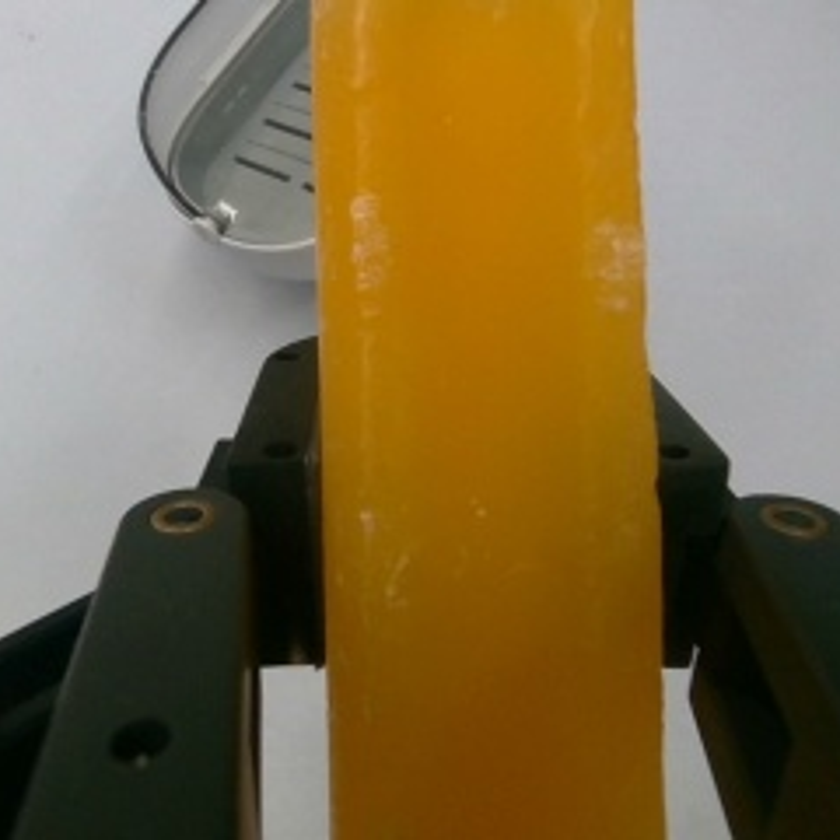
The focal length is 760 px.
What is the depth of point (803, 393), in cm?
23.8
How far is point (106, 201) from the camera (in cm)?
28.1
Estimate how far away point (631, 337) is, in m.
0.078
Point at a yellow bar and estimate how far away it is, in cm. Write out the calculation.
Position in the image: (491, 446)
Edge pixels: (325, 423), (650, 415)
Span in the image = √((650 − 325)² + (423 − 415)²) = 325 px
Physical span ≈ 3.3 cm
Depth = focal length × physical span ÷ span in the image = 760 × 3.3 ÷ 325 = 7.7 cm
